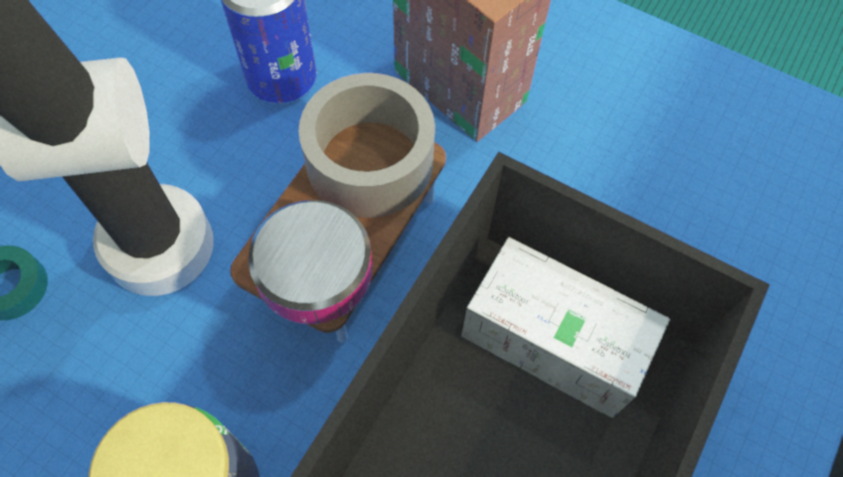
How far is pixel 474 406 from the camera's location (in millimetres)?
566

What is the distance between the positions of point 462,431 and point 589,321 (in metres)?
0.126

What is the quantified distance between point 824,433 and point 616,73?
0.359m

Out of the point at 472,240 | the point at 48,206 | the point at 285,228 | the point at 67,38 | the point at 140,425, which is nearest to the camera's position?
the point at 140,425

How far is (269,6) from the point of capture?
583 millimetres

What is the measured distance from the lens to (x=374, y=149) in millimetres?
596

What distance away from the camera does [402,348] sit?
1.675 ft

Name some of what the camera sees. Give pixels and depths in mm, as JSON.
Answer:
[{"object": "box", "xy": [564, 328], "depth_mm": 527}, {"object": "can", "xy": [311, 261], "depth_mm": 514}]

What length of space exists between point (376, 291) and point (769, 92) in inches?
16.47

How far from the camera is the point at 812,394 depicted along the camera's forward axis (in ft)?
1.897

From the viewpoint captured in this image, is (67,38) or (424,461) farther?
(67,38)

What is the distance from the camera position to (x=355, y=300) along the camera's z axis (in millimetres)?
525

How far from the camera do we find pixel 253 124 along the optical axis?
0.680 m

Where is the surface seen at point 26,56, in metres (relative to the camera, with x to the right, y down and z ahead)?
(-0.187, -0.086, 0.354)

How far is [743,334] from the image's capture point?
47.2 centimetres

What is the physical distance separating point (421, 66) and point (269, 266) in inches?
9.85

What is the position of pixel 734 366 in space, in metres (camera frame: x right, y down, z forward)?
(0.193, 0.079, 0.463)

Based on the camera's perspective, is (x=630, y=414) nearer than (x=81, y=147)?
No
